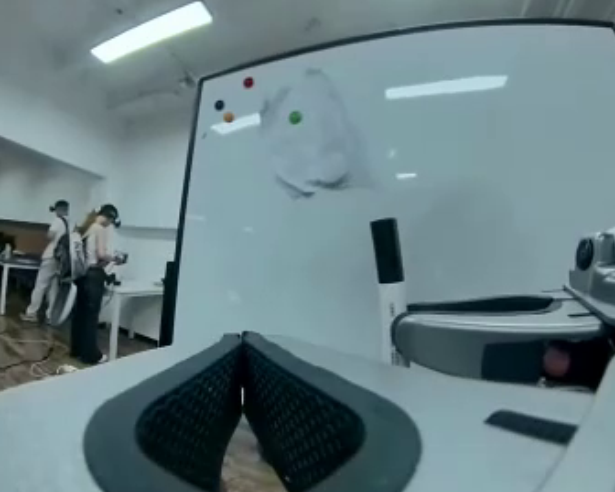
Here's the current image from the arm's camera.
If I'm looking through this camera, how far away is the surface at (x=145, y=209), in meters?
2.99 m.
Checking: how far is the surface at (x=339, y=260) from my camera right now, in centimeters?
57 cm.
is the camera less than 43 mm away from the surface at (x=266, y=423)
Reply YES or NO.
NO.
